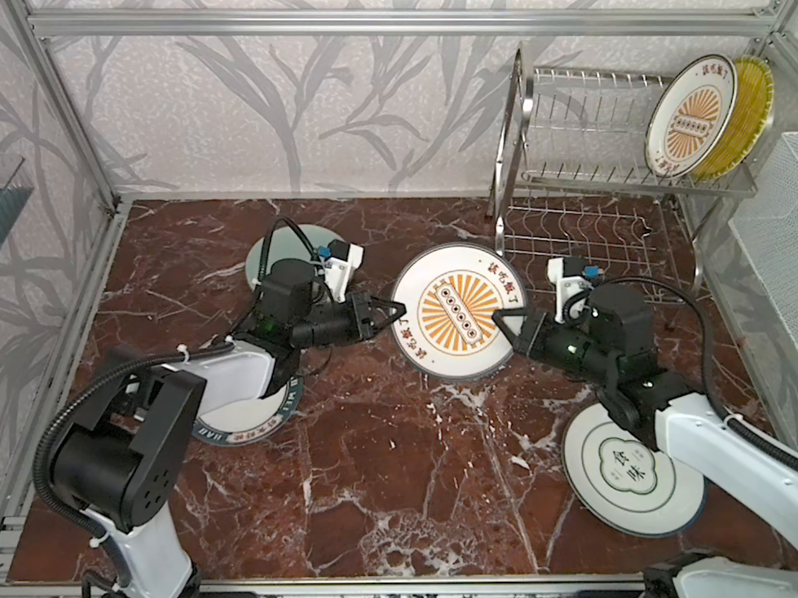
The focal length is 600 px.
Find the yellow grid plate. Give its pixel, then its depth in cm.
(756, 90), 80.7 cm
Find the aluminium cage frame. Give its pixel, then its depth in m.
(41, 24), 0.961 m
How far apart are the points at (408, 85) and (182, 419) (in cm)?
77.2
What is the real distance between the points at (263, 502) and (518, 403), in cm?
41.7
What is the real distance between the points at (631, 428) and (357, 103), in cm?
73.0
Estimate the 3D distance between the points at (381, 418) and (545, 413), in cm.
25.8
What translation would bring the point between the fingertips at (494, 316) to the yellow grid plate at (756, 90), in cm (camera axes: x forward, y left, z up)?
-4.7, -34.2, 31.0
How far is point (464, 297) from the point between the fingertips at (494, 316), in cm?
5.0
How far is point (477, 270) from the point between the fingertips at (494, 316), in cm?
7.2
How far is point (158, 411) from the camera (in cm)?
49.8
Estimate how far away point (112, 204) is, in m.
1.252
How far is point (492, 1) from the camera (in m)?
0.969
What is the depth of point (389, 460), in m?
0.899
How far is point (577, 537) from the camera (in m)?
0.828
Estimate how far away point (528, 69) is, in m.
0.830
